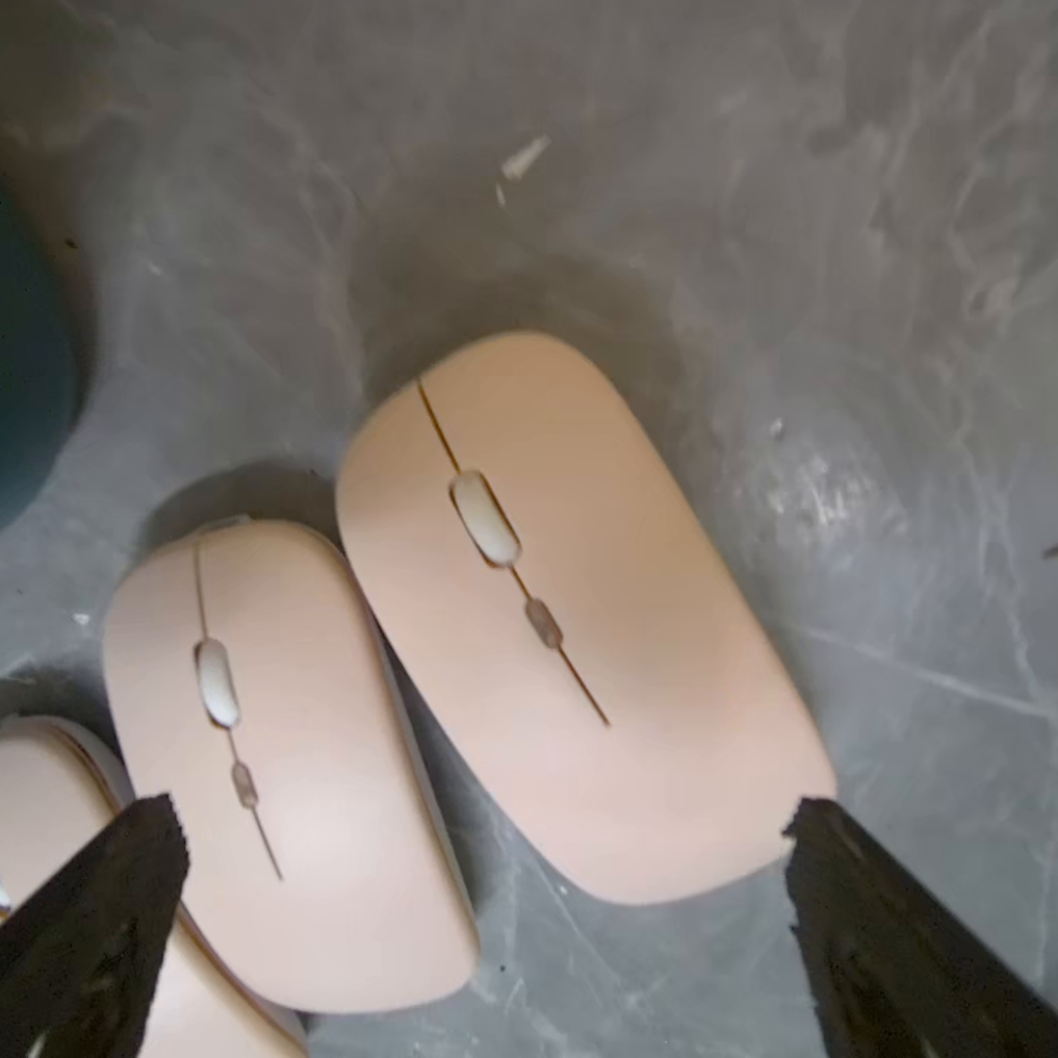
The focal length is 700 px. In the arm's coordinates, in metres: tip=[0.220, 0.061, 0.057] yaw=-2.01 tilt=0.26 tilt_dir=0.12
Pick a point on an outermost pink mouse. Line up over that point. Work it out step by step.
Outermost pink mouse: at (572, 618)
Going straight down, the gripper lands at: (485, 702)
Error right in the picture ≈ 0.014 m
Error up in the picture ≈ 0.017 m
Picture right, in the arm's axes = (cos(yaw), sin(yaw)) = (cos(-2.01), sin(-2.01)) = (-0.425, -0.905)
Picture up, in the arm's axes = (-sin(yaw), cos(yaw)) = (0.905, -0.425)
Move = error right × picture right + error up × picture up = 0.014 × (-0.425, -0.905) + 0.017 × (0.905, -0.425) = (0.009, -0.020) m
Goal = tip + move = (0.220, 0.061) + (0.009, -0.020) = (0.229, 0.041) m
Distance to move = √(0.009² + (-0.020)²) = 0.022 m
Lined up already (within 0.02 m)? 0.022 ≥ 0.02, so no
